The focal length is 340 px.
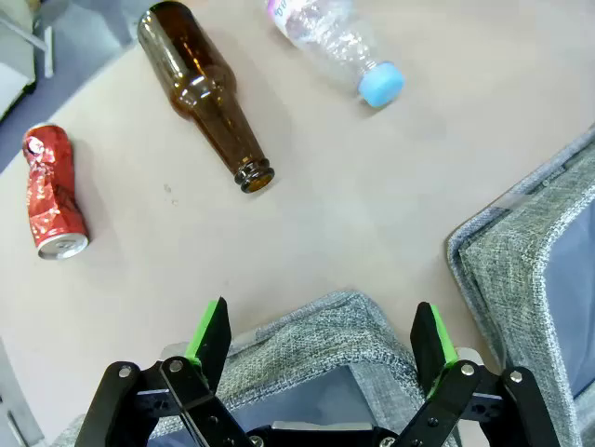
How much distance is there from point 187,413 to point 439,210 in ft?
0.68

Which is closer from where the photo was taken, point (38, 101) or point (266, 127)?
point (266, 127)

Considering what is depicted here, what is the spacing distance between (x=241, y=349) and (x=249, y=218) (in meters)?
0.10

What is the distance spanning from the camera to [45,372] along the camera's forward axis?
27.1 centimetres

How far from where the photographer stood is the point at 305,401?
0.23 meters

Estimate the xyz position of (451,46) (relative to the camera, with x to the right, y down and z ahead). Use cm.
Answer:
(12.9, -15.2, 23.3)

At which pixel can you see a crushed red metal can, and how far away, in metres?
(54, 205), 0.228 metres

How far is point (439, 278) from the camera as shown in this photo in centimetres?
22.3

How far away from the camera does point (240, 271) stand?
24.5cm

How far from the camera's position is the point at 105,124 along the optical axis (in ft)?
0.91

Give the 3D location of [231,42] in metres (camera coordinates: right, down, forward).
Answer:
(-0.059, -0.165, 0.264)

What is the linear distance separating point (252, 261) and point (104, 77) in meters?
0.25

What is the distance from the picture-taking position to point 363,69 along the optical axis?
225 mm

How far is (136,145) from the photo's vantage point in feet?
0.88

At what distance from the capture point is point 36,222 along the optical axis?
0.23m

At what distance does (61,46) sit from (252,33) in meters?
1.86

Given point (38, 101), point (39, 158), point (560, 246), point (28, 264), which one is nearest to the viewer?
point (560, 246)

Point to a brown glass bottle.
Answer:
(209, 98)

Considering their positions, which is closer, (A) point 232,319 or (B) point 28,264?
(A) point 232,319
